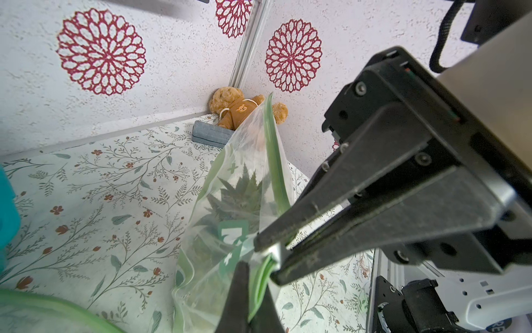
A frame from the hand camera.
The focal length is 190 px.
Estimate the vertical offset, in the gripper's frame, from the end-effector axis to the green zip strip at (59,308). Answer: 18.8 cm down.
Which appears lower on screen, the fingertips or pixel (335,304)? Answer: Pixel (335,304).
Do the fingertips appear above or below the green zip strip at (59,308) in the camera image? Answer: Above.
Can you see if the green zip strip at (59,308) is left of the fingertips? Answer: Yes.
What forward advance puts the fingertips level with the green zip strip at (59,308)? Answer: 8.0 cm.
